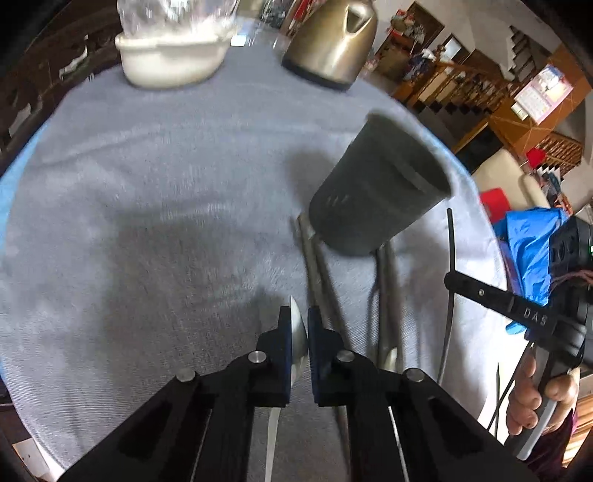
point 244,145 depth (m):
0.21
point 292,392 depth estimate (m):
0.14
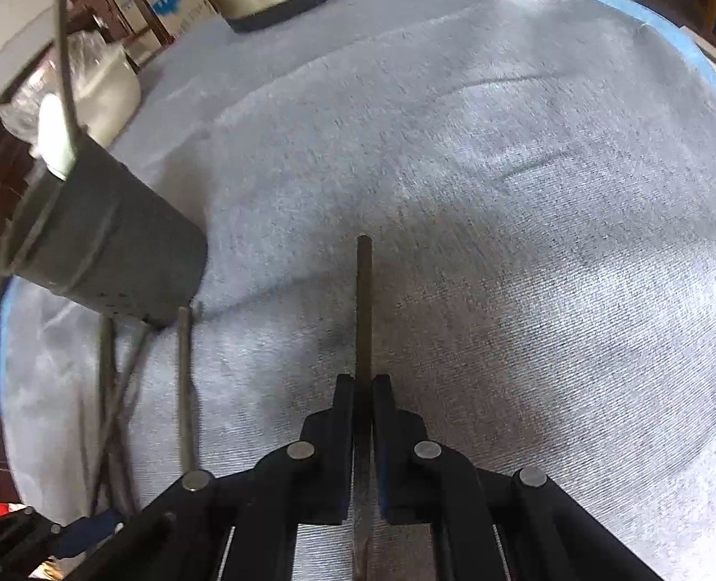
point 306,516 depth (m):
0.06
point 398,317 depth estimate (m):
0.14
